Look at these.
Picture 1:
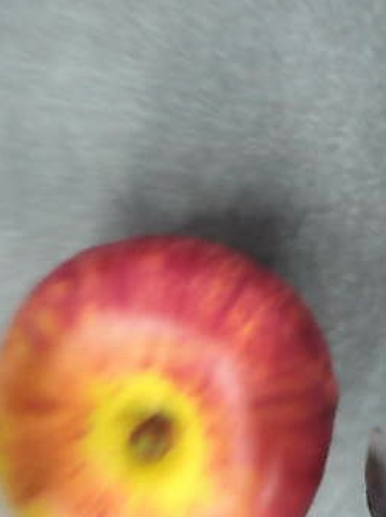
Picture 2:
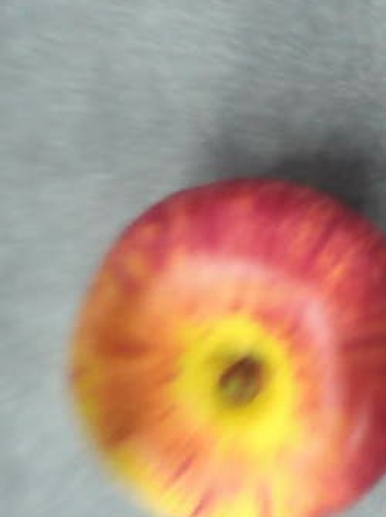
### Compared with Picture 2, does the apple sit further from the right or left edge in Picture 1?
Right

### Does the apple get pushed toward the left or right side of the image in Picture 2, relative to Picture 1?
Right

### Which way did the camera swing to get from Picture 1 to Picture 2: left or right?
Left

